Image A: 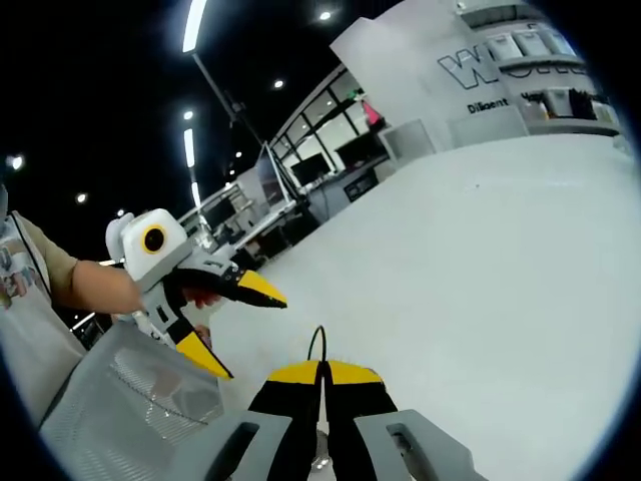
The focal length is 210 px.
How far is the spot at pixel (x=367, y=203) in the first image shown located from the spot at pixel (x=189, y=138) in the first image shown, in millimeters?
~2826 millimeters
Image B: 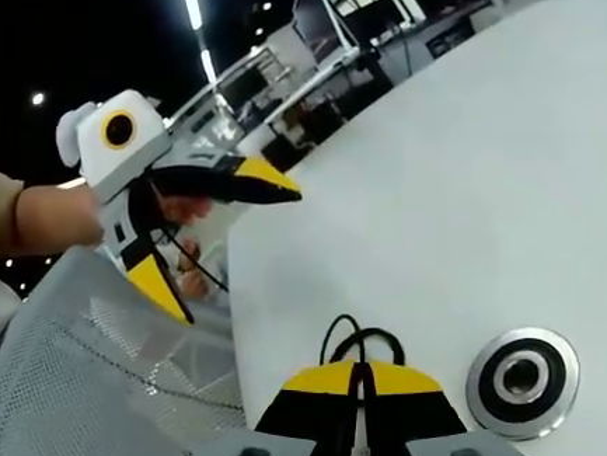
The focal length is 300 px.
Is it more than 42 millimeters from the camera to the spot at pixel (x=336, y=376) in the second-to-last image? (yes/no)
yes
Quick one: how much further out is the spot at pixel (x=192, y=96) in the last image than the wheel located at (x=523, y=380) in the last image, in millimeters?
~4060 millimeters
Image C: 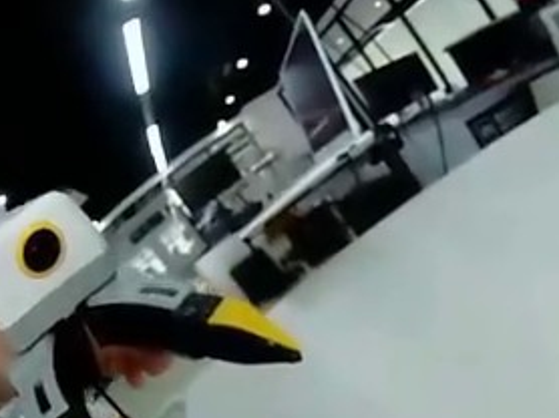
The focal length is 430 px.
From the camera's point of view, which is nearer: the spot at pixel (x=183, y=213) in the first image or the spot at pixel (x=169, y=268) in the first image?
the spot at pixel (x=169, y=268) in the first image
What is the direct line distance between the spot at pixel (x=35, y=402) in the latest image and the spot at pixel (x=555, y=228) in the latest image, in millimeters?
~355 millimeters
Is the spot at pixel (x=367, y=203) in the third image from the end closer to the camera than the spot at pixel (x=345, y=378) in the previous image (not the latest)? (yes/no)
no
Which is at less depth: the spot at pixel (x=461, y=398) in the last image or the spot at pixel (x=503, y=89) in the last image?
the spot at pixel (x=461, y=398) in the last image
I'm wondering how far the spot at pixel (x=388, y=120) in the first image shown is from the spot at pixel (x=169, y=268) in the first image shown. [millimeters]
~2416 millimeters
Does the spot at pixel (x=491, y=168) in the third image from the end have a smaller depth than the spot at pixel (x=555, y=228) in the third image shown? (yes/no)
no
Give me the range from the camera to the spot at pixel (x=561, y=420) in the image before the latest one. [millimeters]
~57 millimeters
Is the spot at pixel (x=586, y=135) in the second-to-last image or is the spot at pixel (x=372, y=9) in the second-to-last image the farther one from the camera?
the spot at pixel (x=372, y=9) in the second-to-last image
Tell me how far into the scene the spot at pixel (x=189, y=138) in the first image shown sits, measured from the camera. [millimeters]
~2140 millimeters
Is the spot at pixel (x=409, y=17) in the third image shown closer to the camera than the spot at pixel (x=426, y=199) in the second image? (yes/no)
no
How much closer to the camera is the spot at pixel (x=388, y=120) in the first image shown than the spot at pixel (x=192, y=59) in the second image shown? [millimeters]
1462 millimeters
